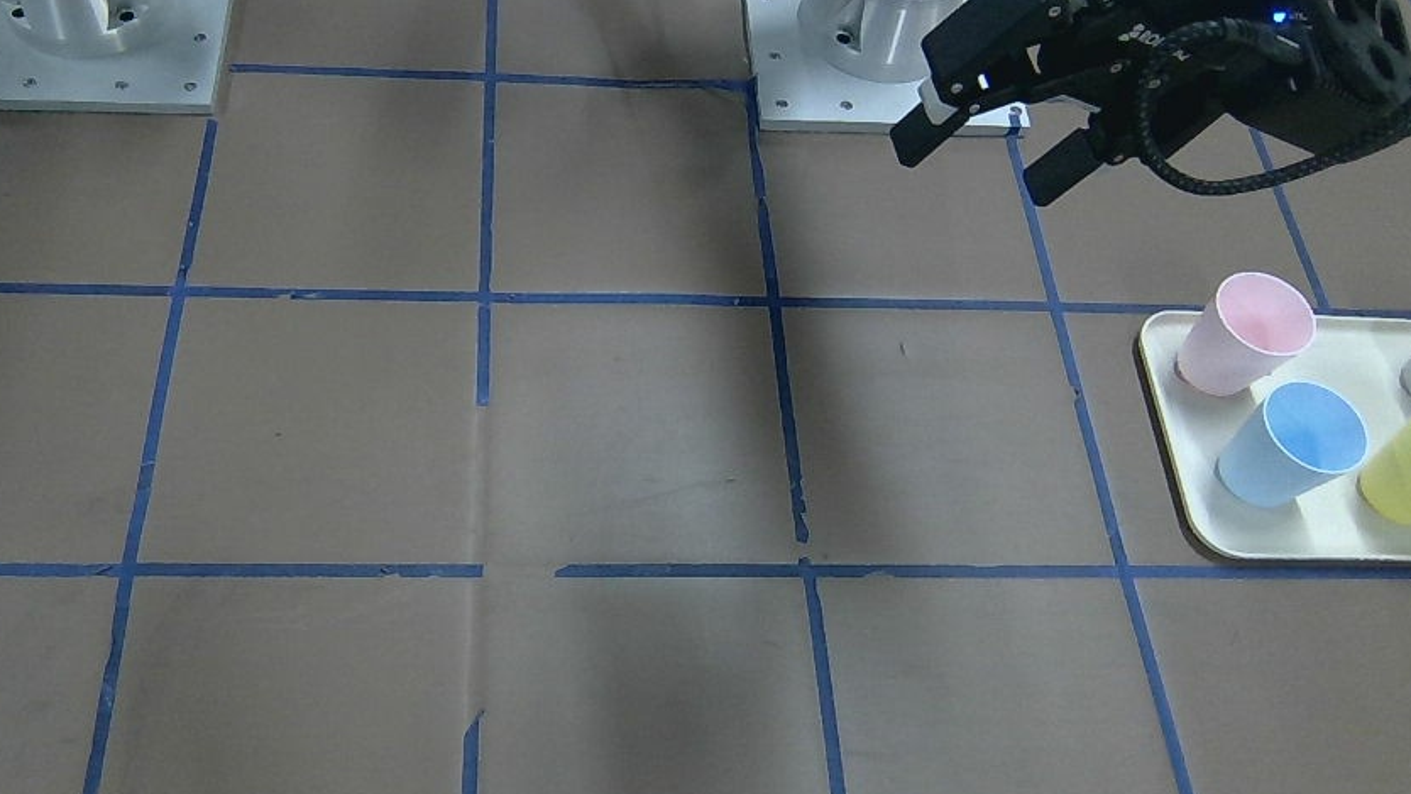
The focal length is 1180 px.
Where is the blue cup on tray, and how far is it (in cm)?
(1301, 435), 89.6 cm
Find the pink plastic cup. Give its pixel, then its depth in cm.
(1257, 320), 93.6 cm
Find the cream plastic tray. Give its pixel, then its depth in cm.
(1367, 359), 97.3 cm
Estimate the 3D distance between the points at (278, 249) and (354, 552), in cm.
28.2
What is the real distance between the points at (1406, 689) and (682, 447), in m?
0.541
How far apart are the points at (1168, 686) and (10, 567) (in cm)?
82.2
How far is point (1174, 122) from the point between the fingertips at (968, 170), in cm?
9.2
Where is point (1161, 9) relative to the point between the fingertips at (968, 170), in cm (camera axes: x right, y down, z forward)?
3.7, -4.0, -11.3
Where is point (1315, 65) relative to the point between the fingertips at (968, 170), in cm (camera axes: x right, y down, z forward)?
6.1, -0.3, -16.8
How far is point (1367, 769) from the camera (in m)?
0.809
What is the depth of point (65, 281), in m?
0.953
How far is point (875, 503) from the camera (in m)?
0.898
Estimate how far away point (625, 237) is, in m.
1.003
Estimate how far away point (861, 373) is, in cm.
94.6
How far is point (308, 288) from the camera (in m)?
0.962
